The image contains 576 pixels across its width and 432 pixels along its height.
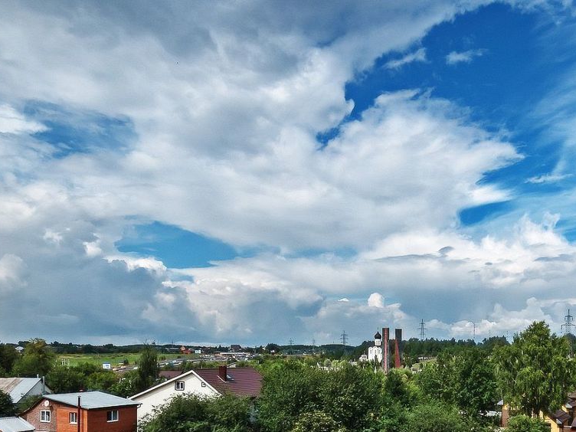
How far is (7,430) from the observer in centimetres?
4791

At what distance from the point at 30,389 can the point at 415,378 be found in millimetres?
46742

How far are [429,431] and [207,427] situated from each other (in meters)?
15.7

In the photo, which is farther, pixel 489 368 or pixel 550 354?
pixel 489 368

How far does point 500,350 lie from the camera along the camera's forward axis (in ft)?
157

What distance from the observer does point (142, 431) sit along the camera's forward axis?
4680 centimetres

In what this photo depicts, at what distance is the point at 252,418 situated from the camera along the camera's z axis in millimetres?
49285

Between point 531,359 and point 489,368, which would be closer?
point 531,359

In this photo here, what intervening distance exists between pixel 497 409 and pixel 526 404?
20.9 meters

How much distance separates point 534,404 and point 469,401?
12.6 meters

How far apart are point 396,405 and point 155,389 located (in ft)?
76.1

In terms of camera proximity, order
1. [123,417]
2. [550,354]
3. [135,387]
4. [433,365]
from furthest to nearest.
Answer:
[135,387], [433,365], [123,417], [550,354]

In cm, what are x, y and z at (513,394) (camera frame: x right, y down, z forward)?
(1666, 1328, 4654)

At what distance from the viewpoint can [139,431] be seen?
5316 cm

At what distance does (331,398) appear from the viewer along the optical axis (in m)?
45.6

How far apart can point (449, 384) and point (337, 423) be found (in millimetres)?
19511

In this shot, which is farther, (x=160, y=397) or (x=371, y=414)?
(x=160, y=397)

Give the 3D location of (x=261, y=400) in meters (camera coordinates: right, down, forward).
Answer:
(-2.13, 14.64, 48.88)

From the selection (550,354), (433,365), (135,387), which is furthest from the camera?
(135,387)

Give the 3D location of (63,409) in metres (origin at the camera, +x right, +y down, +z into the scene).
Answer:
(-19.03, 16.44, 51.54)

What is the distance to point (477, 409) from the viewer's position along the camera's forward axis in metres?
58.3

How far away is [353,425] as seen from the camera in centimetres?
4570

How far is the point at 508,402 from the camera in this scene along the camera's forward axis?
4728 cm
